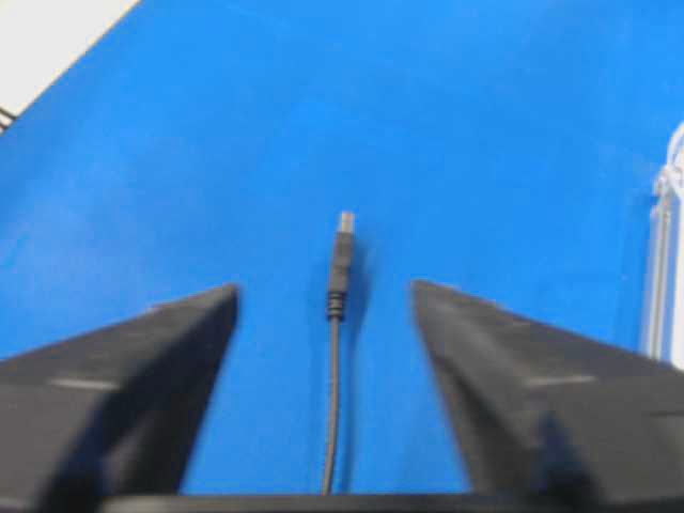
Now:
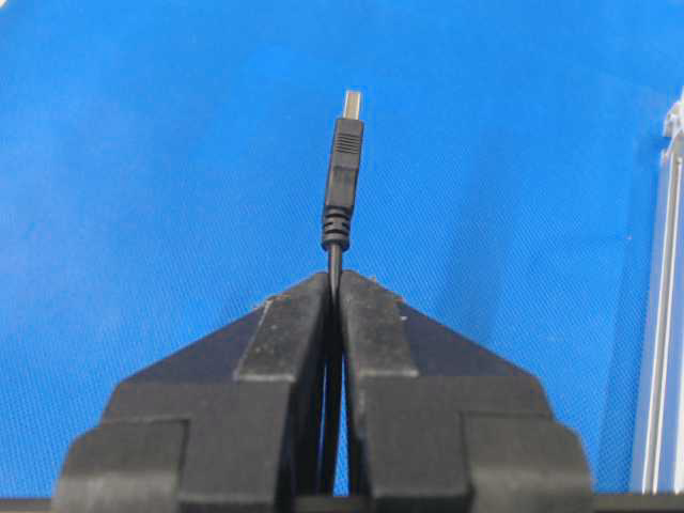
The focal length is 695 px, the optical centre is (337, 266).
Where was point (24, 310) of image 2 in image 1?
[89, 306]
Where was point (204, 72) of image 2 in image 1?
[254, 120]
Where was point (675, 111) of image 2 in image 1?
[664, 174]
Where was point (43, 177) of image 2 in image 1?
[111, 198]
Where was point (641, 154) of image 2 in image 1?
[634, 209]
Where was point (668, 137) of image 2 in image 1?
[657, 196]
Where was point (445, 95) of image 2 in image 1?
[463, 150]
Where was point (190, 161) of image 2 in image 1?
[240, 192]
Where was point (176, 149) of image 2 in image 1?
[228, 181]
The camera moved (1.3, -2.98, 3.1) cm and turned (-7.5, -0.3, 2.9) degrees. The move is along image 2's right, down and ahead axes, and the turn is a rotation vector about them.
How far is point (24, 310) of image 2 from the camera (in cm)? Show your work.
In image 1: (89, 306)
Lens distortion: small
With the camera's turn undone = (89, 306) rotated by (7.5, 0.3, -2.9) degrees = (93, 227)
Parallax in y = 227 − 310 = -83 px
Pixels from centre = 227 − 266 = -39 px
Depth = (focal length × move down − pixels from centre × move ahead) ÷ parallax = (695 × (-2.98) − (-39) × 3.1) ÷ (-83) = (-2071.1 − (-120.9)) ÷ (-83) = -1950.2 ÷ (-83) = 23.5 cm
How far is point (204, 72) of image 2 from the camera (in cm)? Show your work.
In image 1: (254, 120)
Lens distortion: small
With the camera's turn undone = (254, 120) rotated by (7.5, 0.3, -2.9) degrees = (245, 26)
Parallax in y = 26 − 72 = -46 px
Pixels from centre = 26 − 266 = -240 px
Depth = (focal length × move down − pixels from centre × move ahead) ÷ parallax = (695 × (-2.98) − (-240) × 3.1) ÷ (-46) = (-2071.1 − (-744)) ÷ (-46) = -1327.1 ÷ (-46) = 28.8 cm
